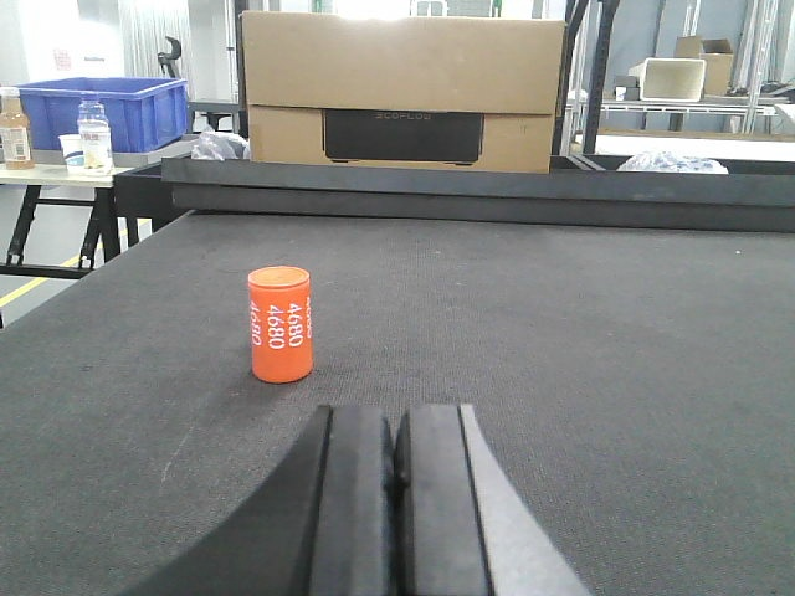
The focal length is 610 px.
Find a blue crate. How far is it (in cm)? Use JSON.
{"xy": [106, 104], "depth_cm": 145.3}
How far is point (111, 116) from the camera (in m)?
1.454
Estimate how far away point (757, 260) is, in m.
0.794
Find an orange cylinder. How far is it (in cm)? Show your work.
Location: (280, 323)
Edges: (278, 266), (283, 382)
Span in pixels = √((283 - 278)² + (382 - 266)²) = 116 px
True span ≈ 8.7 cm
Distance from the camera = focal length · true span / span in pixels = 610 · 8.7 / 116 = 45.8 cm
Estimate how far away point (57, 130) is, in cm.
147.6
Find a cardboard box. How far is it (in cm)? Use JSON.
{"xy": [400, 91], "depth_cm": 89.5}
